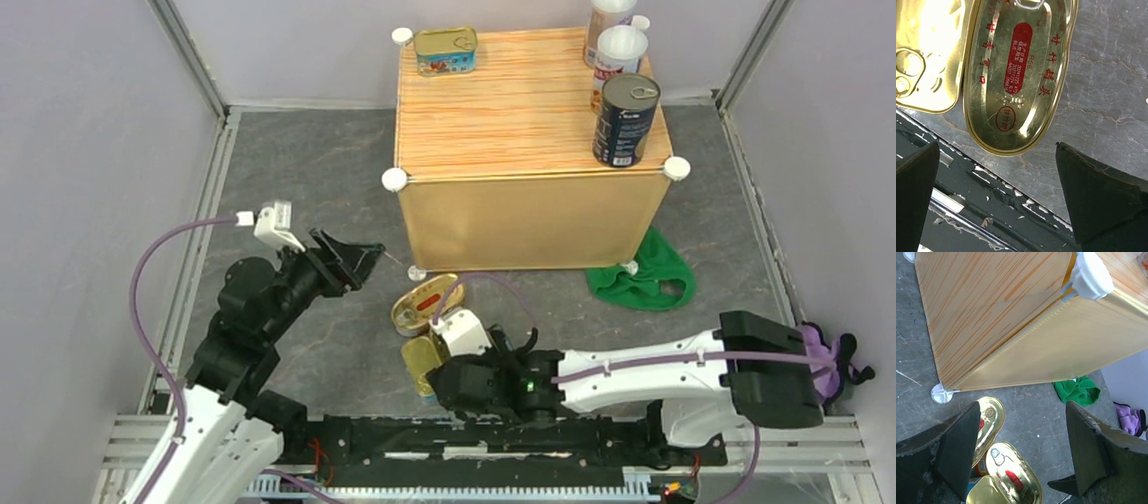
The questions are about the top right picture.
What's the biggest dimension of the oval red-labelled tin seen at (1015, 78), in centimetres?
Based on the photo, the length of the oval red-labelled tin seen at (1015, 78) is estimated at 5 centimetres.
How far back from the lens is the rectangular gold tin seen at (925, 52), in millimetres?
The rectangular gold tin seen at (925, 52) has a depth from the camera of 139 millimetres.
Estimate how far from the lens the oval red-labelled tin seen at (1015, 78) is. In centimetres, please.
The distance from the camera to the oval red-labelled tin seen at (1015, 78) is 15 centimetres.
